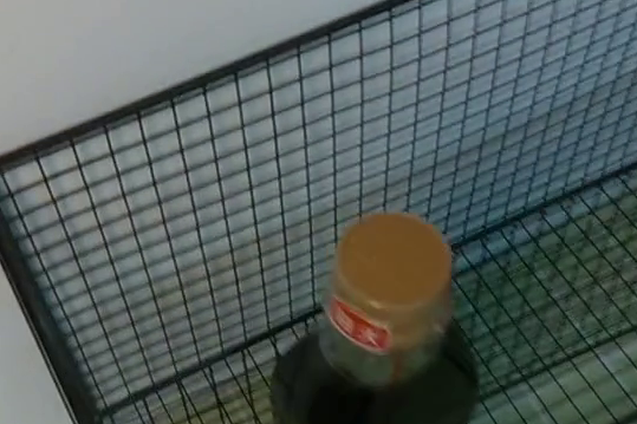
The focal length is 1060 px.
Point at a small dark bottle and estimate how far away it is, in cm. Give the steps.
Location: (376, 378)
Opposite edges: (273, 411), (474, 368)
Size in pixels = √((474 − 273)² + (411 − 368)²) = 206 px
Physical size ≈ 6.6 cm
Depth = focal length × physical size / size in pixels = 1060 × 6.6 / 206 = 34.0 cm
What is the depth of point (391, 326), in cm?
28.8
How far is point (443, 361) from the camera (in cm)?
33.0
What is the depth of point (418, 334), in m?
0.295
